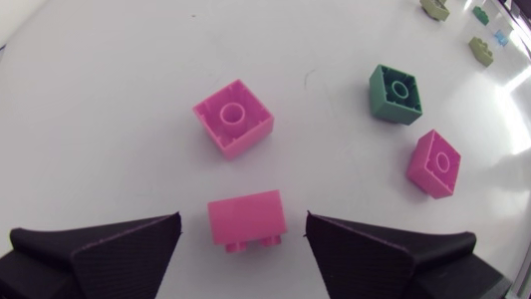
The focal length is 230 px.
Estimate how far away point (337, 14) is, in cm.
16.4
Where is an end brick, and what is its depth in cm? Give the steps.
Position in the image: (247, 219)
Edge pixels: (211, 229), (282, 216)
Size in the image = √((282 − 211)² + (229 − 216)²) = 72 px
Real size ≈ 3.0 cm
Distance from the camera = focal length × real size / size in the image = 230 × 3.0 / 72 = 9.6 cm
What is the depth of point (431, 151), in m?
0.11
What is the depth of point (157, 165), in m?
0.13
